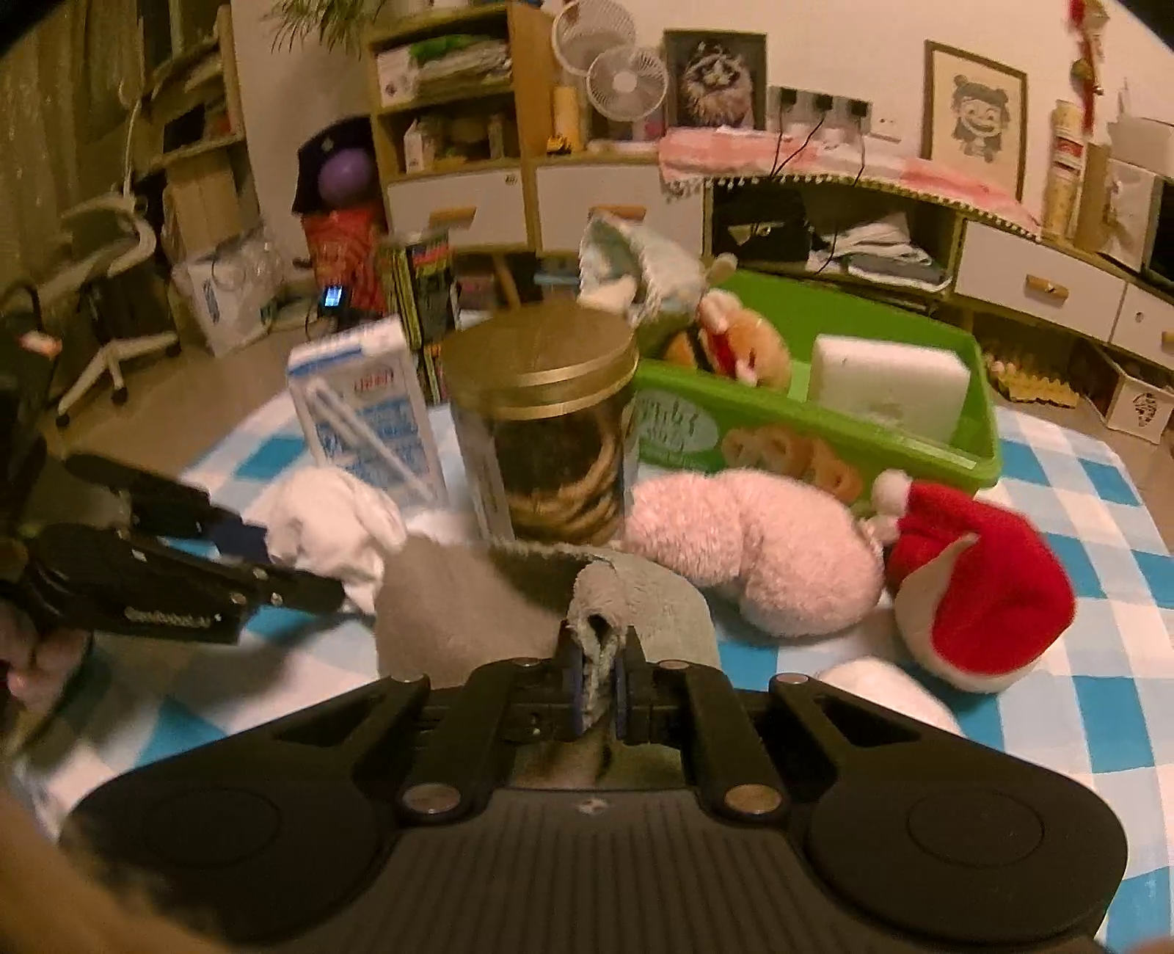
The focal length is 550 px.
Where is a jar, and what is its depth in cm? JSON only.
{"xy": [540, 382], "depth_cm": 18.8}
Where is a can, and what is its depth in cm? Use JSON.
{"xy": [413, 263], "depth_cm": 31.7}
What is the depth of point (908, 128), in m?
0.889
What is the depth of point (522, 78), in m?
0.863
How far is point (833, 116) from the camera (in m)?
0.921
